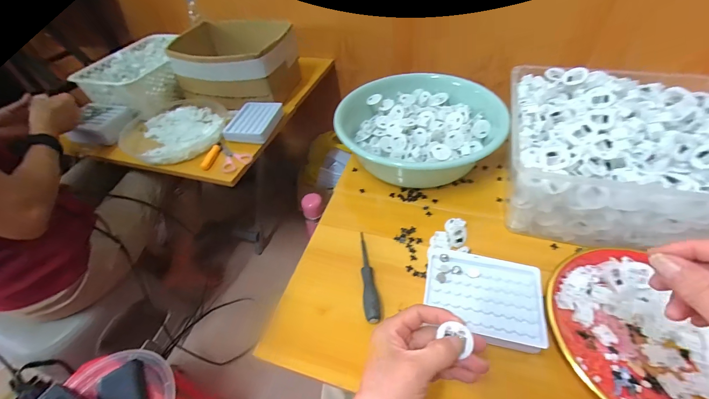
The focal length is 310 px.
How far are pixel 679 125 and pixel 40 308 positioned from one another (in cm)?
97.5

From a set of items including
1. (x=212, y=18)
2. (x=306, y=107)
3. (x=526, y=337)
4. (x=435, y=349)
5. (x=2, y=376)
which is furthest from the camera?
(x=306, y=107)

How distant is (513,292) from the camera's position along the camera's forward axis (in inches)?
14.29

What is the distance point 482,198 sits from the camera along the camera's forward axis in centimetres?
52.0

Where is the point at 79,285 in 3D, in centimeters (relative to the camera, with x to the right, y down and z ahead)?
(-49.6, 15.5, 55.1)

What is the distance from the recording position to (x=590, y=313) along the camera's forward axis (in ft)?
1.227

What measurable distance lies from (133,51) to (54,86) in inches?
23.56

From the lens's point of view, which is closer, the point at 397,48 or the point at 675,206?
the point at 675,206

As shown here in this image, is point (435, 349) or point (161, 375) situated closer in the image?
point (435, 349)

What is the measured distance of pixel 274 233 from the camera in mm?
1076

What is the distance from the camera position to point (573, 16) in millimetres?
704

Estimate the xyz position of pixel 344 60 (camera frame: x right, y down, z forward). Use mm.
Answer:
(-30, -395, 869)

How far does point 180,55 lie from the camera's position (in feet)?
2.098

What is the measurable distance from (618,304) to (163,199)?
2.783 ft

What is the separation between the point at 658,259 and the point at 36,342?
89.1cm

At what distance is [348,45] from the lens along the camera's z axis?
832 mm

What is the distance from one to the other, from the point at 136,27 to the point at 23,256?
65.2 centimetres

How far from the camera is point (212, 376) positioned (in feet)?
2.421

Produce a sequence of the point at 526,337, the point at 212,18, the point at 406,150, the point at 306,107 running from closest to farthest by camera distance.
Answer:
the point at 526,337 < the point at 406,150 < the point at 212,18 < the point at 306,107

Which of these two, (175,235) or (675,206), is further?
(175,235)

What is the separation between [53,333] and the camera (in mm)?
559

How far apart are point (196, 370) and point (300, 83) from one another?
0.758 metres

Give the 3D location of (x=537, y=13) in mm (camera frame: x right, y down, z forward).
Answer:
(435, -441, 725)
